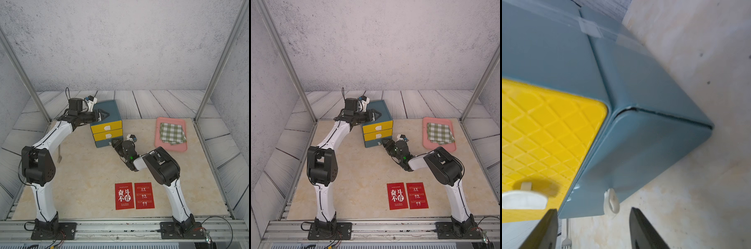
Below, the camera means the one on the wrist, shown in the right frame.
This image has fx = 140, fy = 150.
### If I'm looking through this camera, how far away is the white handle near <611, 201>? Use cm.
Close to 11.9 centimeters.

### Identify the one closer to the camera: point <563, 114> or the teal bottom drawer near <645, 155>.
Point <563, 114>, it seems.

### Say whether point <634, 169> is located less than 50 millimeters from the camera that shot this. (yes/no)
No.

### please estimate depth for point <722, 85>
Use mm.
About 112 millimeters from the camera.

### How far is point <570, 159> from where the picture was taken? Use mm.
Estimated at 86 millimeters.

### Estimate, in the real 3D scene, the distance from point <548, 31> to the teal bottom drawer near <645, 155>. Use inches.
Around 3.9 inches.

